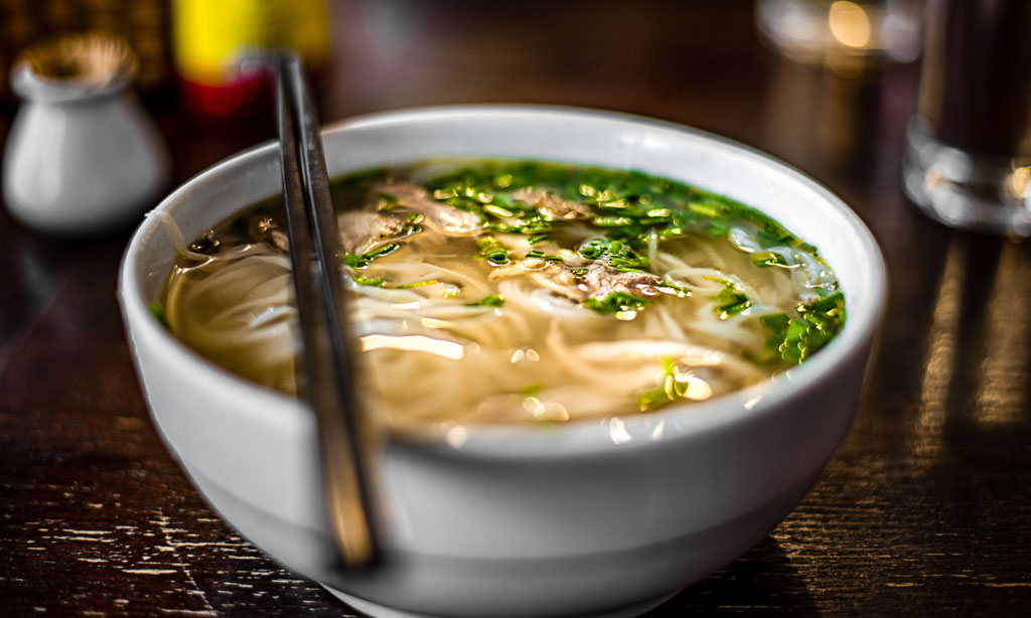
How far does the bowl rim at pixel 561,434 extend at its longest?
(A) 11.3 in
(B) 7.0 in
(B) 7.0 in
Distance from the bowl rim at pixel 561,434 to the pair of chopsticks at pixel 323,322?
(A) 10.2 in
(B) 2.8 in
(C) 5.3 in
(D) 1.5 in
(B) 2.8 in
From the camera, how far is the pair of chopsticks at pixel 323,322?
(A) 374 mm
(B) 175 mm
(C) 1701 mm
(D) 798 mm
(A) 374 mm
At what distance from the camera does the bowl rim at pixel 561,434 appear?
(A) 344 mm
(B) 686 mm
(A) 344 mm
